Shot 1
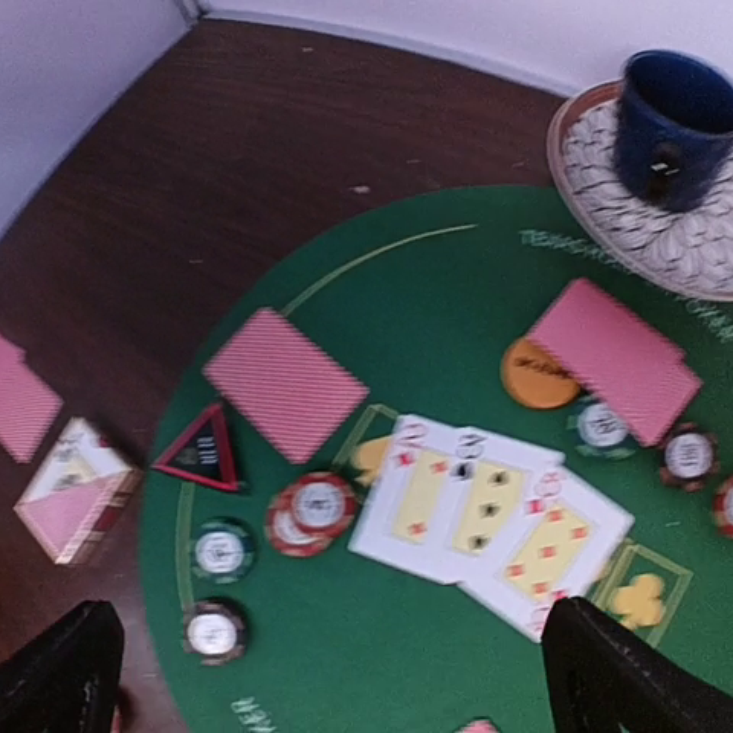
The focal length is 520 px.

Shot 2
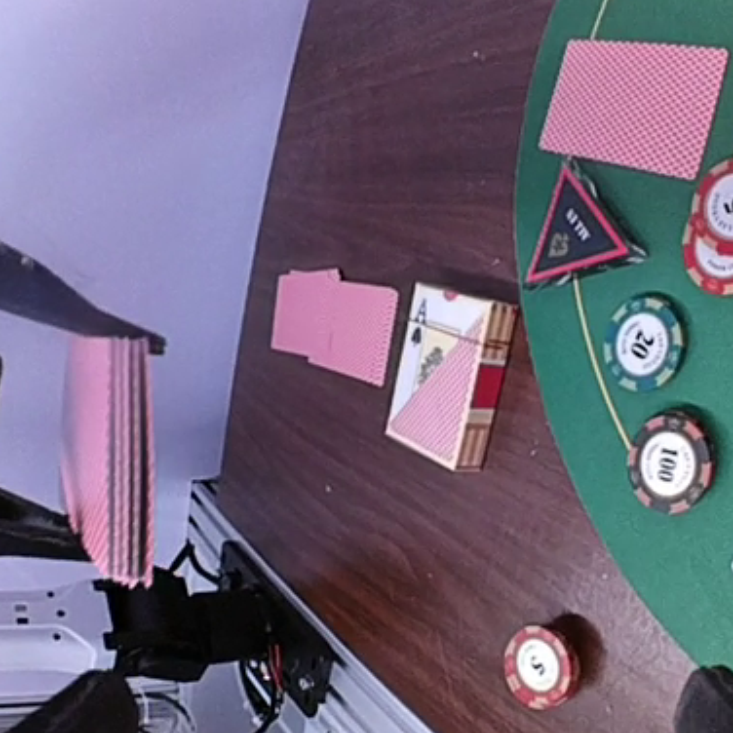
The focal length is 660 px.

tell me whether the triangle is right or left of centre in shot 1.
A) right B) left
B
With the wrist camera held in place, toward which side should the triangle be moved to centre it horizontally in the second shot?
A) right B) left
B
